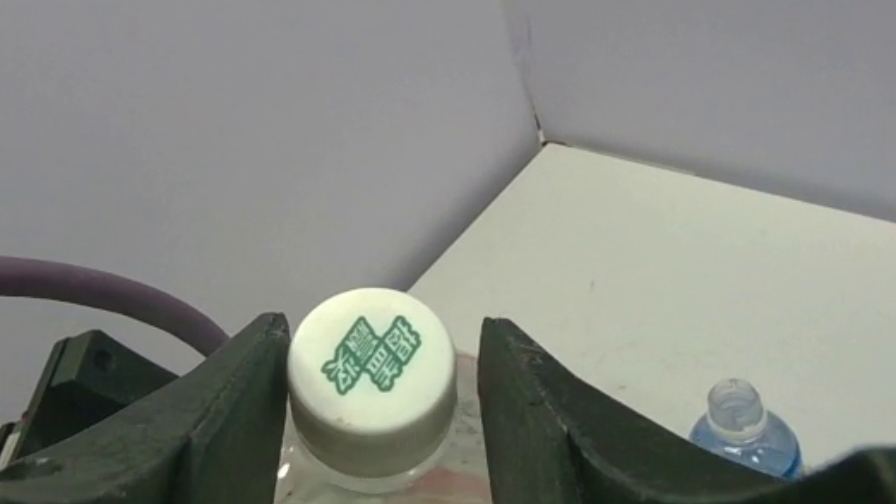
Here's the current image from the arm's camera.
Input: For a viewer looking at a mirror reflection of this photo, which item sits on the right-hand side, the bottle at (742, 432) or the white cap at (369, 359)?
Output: the white cap
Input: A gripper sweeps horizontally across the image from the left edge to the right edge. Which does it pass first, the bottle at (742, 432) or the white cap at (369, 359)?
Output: the white cap
